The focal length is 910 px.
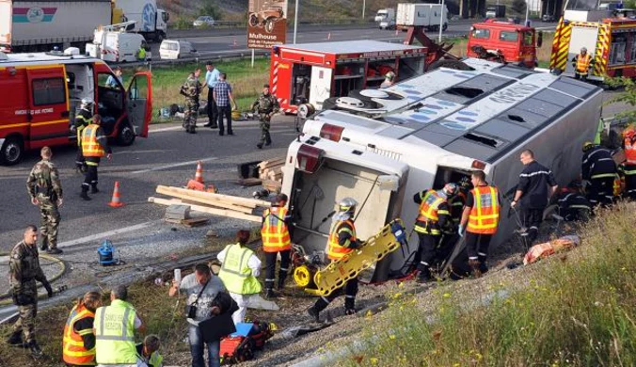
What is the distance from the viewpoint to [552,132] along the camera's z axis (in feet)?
50.0

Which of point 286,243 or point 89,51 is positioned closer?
point 286,243

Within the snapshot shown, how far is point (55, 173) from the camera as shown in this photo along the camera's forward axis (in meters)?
13.0

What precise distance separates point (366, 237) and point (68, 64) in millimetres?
8682

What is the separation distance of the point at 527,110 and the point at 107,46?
29049mm

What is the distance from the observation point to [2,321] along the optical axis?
10.5m

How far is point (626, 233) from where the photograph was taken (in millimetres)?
9359

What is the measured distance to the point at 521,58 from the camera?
3241 cm

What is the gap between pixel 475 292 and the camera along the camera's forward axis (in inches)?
343

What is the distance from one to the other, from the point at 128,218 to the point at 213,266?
14.3 ft

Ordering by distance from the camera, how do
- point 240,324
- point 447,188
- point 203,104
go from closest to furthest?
point 240,324
point 447,188
point 203,104

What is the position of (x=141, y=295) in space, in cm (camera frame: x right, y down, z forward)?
(-230, 147, 1185)

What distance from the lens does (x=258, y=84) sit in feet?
109

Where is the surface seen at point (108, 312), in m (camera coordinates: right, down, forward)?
(-1.90, 1.17, 8.23)

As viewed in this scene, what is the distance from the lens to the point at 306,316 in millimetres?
11852

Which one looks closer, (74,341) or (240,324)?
(74,341)

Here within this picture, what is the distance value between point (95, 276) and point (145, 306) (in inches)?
46.1

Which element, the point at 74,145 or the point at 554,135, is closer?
the point at 554,135

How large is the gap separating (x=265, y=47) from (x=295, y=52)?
9994mm

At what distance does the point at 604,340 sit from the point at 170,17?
220 ft

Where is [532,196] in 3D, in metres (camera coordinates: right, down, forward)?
(3.15, 0.19, 13.27)

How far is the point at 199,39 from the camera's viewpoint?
55.2m

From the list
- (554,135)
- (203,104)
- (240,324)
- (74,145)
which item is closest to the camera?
(240,324)
